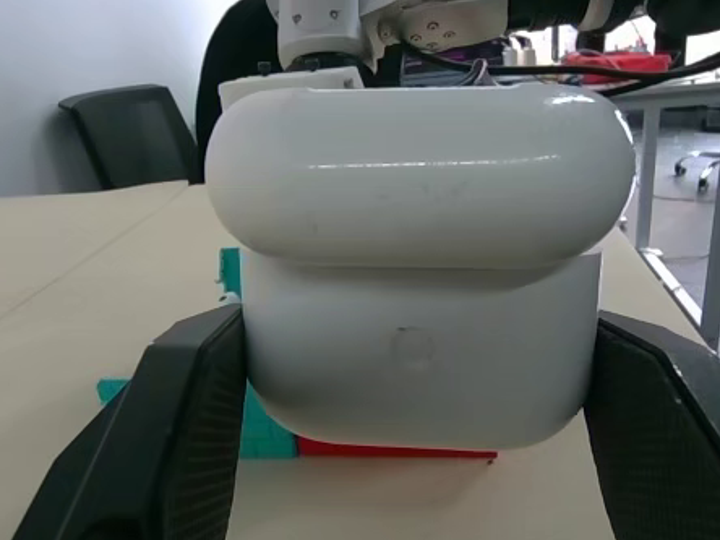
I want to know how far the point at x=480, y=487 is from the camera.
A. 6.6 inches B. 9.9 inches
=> B.
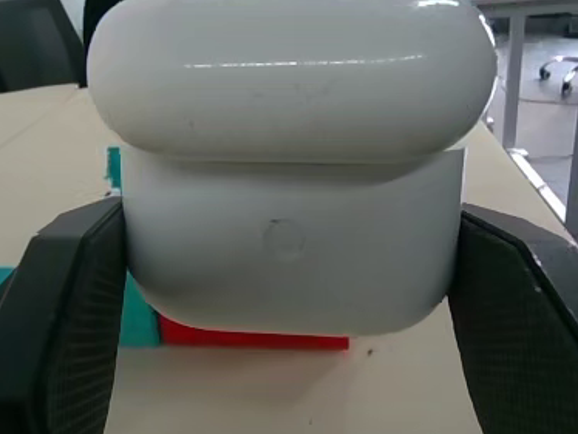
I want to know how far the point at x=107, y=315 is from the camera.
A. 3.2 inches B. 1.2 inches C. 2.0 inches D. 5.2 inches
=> A.
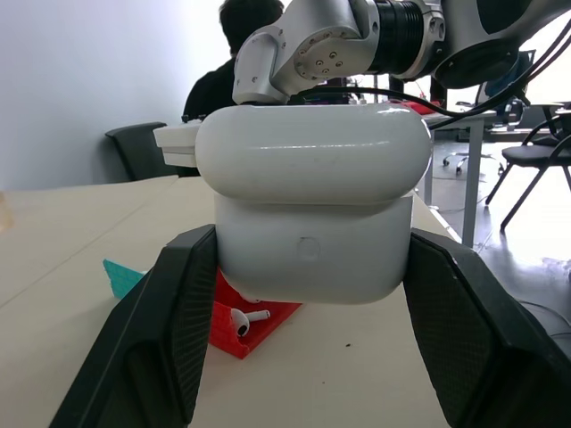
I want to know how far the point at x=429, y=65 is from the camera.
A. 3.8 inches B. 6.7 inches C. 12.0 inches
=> C.
